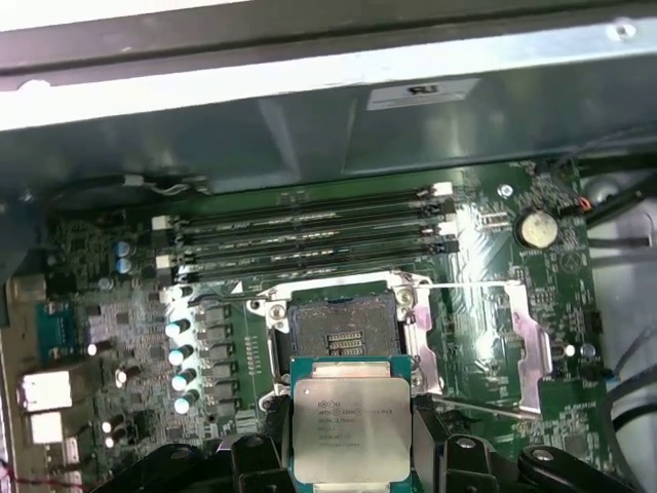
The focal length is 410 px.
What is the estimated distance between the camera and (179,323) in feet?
0.73

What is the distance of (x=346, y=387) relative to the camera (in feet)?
0.48

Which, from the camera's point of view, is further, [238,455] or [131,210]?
[131,210]

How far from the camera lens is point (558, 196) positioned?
228mm

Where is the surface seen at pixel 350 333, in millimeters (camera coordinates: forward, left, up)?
(224, -13, -45)

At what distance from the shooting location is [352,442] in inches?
5.80

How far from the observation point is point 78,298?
22.7 cm

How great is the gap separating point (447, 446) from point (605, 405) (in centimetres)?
15.8

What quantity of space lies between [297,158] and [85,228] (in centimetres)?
13.7

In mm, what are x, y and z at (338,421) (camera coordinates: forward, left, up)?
(147, -4, -61)

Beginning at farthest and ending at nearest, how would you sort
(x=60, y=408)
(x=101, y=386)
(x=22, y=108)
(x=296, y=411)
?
1. (x=101, y=386)
2. (x=60, y=408)
3. (x=296, y=411)
4. (x=22, y=108)

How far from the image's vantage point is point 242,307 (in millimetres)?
226

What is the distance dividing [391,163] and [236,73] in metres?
0.15

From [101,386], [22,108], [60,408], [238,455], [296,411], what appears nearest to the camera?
[22,108]

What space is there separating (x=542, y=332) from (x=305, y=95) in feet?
0.47

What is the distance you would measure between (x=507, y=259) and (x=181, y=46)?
20.4 cm

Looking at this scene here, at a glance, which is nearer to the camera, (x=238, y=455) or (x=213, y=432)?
(x=238, y=455)

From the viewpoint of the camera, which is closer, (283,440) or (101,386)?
(283,440)

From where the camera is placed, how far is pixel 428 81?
8.4cm

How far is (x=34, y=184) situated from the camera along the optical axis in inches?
6.45

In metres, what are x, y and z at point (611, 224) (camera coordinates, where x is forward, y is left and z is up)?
(0.244, -0.172, 0.017)

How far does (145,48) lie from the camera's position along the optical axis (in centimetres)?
7.6

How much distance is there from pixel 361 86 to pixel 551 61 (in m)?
0.04
